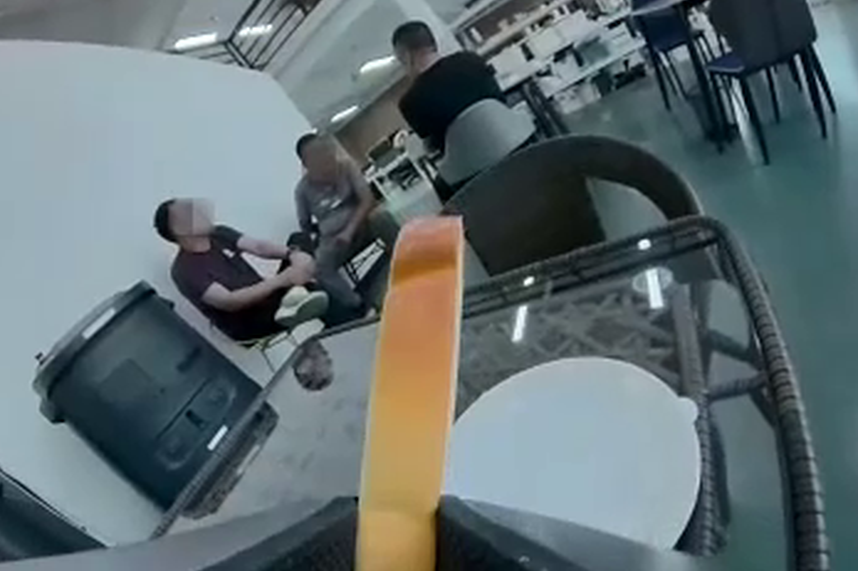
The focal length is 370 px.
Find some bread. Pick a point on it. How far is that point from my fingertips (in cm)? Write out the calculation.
Where the fingertips would meet: at (369, 492), depth ≈ 10.7 cm
Bread: at (406, 404), depth ≈ 10.6 cm
Ahead = object depth - fingertip depth = 10.6 - 10.7 = -0.1 cm
Right of the fingertips ≈ 1.1 cm
Down from the fingertips ≈ -2.8 cm
Total distance = √(ahead² + right² + down²) = √((-0.1)² + 1.1² + (-2.8)²) = 3.0 cm
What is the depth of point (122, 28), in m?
4.063
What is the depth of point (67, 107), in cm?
162.1
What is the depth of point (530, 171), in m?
0.700
